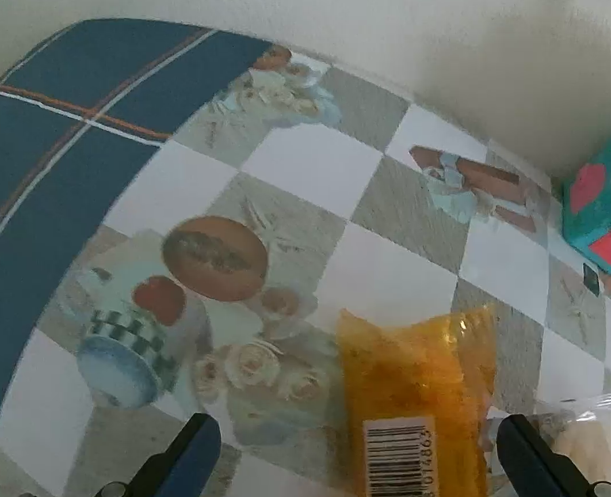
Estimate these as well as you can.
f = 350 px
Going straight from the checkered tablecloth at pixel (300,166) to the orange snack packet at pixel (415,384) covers 13.9 cm.
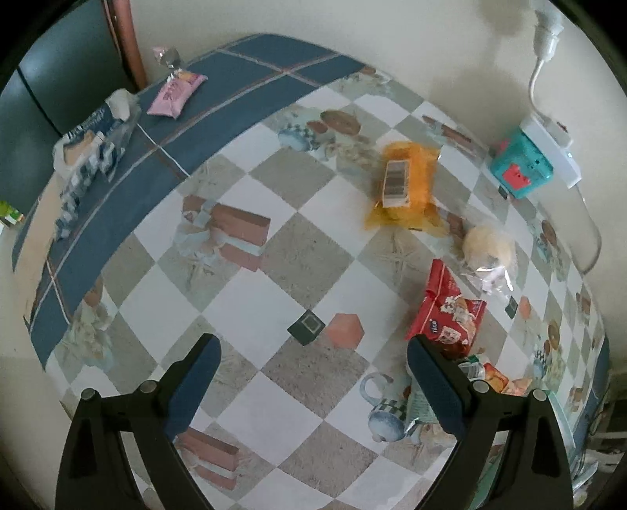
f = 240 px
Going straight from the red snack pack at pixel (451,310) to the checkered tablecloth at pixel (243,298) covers 17.1 cm.
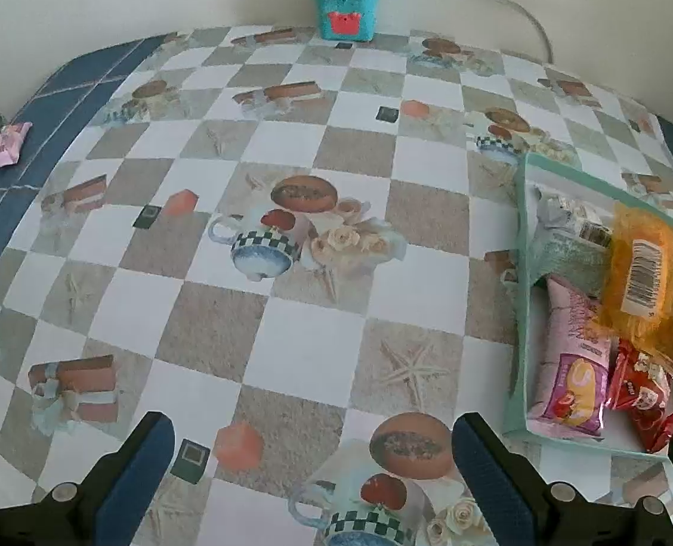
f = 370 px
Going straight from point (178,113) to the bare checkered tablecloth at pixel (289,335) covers 29.8 cm.
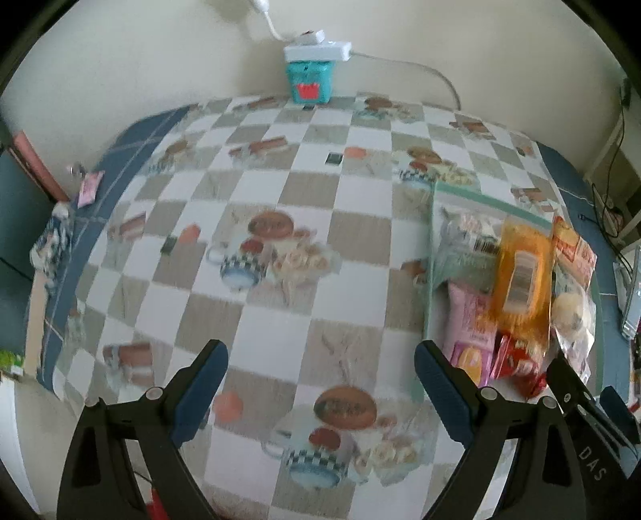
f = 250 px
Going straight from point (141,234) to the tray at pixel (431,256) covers 36.9 cm.
